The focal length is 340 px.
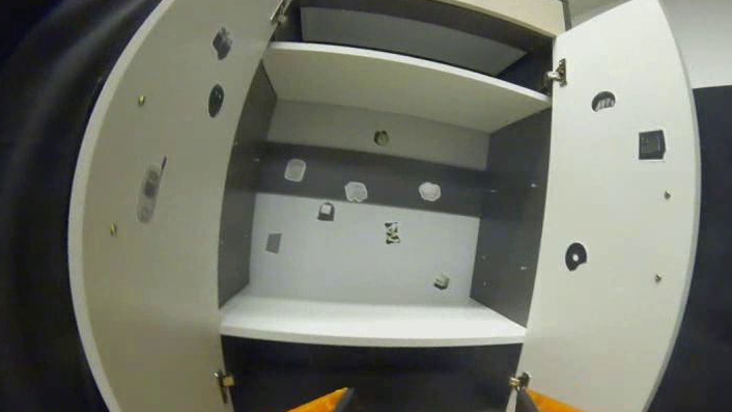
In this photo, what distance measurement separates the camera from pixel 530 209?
1.694ft

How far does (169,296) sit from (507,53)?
74.8 centimetres

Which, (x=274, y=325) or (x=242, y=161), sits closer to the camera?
(x=274, y=325)

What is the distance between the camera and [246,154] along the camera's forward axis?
0.53 meters

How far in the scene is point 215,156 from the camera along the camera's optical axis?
0.35 m

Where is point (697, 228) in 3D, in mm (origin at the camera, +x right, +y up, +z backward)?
(319, -10, -203)

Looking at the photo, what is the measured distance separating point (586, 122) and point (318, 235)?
1.751 ft

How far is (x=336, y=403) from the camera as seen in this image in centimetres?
12.6

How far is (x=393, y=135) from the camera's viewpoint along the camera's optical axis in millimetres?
704

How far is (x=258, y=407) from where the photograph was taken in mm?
450

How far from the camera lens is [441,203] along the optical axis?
0.71 meters

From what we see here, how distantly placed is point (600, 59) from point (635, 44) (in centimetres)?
7.1

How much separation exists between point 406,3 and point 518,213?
486 mm

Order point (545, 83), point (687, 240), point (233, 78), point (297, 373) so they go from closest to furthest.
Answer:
point (687, 240) → point (233, 78) → point (545, 83) → point (297, 373)

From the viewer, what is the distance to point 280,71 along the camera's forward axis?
1.726 ft

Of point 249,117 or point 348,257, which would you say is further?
point 348,257

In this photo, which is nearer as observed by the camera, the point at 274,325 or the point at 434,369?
the point at 274,325

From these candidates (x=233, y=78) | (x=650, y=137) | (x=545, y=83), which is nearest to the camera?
(x=650, y=137)

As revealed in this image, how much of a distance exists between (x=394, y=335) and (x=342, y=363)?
297mm

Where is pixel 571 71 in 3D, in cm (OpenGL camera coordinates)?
(30.8, 26.4, -42.0)

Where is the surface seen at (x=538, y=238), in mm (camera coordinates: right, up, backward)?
(273, -53, -474)

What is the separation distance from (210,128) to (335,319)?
0.36 metres

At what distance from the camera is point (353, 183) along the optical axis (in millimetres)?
686
